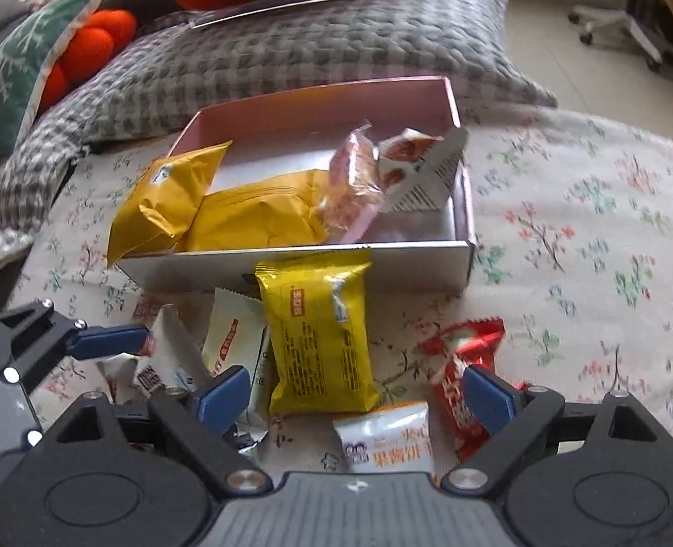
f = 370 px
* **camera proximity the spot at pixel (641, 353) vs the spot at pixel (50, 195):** The spot at pixel (641, 353).
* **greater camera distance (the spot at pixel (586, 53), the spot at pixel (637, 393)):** The spot at pixel (586, 53).
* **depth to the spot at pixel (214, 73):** 372 millimeters.
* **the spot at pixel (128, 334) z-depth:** 189 millimeters.
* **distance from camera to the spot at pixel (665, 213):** 224 millimeters.
